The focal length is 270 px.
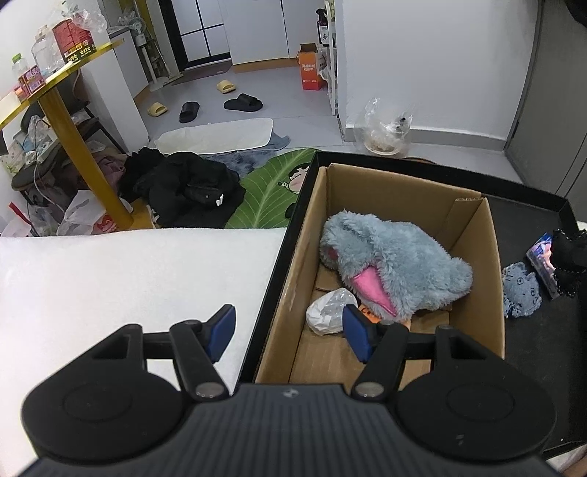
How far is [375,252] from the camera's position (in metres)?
0.196

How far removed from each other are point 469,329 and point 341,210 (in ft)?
0.514

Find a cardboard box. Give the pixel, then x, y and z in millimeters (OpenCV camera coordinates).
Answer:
(473, 228), at (163, -15, 201)

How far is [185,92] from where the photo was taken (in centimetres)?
179.9

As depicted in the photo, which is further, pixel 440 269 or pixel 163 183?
pixel 163 183

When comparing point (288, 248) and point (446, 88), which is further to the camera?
point (446, 88)

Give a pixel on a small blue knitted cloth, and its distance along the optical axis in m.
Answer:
(520,291), 0.208 m

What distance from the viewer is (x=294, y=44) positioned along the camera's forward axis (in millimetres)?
1692

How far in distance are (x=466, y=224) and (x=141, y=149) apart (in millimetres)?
1500

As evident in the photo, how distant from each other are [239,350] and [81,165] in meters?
0.842

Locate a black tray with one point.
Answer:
[531,235]

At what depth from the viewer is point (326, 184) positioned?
23.2cm

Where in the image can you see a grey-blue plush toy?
(396, 267)

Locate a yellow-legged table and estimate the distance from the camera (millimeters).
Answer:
(73, 146), 613 millimeters

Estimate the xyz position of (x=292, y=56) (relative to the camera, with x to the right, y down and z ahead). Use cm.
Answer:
(2.7, -148.9, 178.2)

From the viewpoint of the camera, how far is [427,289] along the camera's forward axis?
18.4 cm

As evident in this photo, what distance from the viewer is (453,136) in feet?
3.452

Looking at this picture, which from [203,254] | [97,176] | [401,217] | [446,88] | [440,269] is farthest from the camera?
[446,88]

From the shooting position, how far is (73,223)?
77.8cm

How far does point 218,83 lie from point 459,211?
2.135 metres

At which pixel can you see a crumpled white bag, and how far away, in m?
(328, 310), 0.204 m

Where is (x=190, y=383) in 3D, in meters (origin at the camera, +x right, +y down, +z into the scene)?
(-0.026, 0.036, 0.061)

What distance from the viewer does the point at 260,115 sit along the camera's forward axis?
137.0 cm
